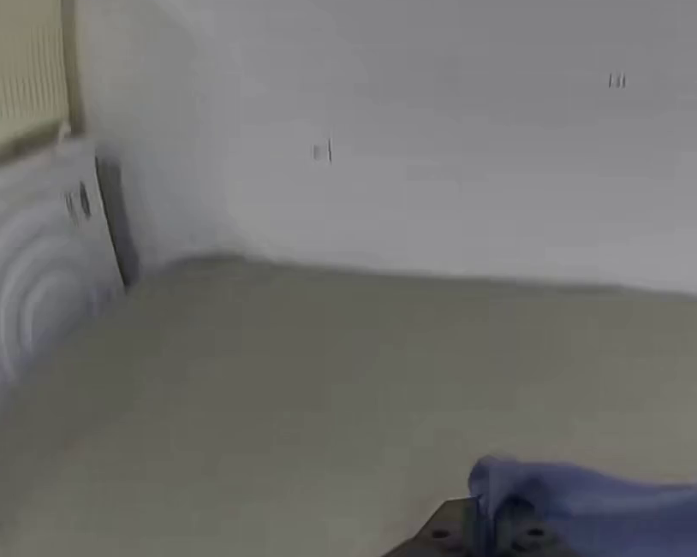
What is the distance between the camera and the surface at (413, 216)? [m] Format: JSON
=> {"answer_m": 1.118}
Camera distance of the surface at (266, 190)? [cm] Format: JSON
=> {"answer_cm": 120.1}
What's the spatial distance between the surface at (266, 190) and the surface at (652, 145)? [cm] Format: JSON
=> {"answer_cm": 90.8}
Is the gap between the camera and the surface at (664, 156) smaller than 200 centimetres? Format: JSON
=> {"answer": true}
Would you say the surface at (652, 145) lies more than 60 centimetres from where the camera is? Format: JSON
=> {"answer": true}
